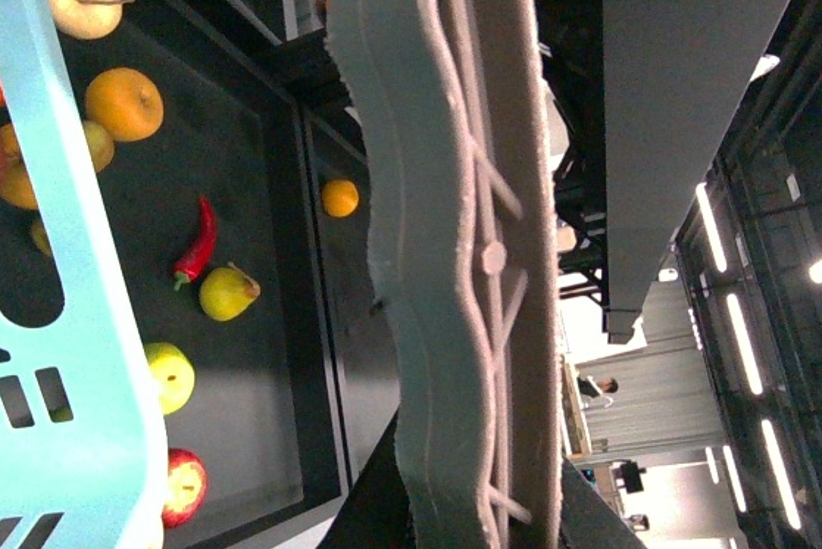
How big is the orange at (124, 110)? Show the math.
Physical size ~ 7.9 cm
Endpoints: (124, 68), (124, 140)
Size in the image = 140 - 68 = 72 px
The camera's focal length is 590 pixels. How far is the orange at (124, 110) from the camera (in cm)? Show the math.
Distance from the camera = focal length * physical size / size in the image = 590 * 7.9 / 72 = 64.7 cm
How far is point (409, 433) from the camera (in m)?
0.066
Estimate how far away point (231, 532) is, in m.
0.717
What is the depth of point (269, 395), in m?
0.889
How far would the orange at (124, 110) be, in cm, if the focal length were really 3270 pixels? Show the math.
Distance from the camera = focal length * physical size / size in the image = 3270 * 7.9 / 72 = 358.8 cm
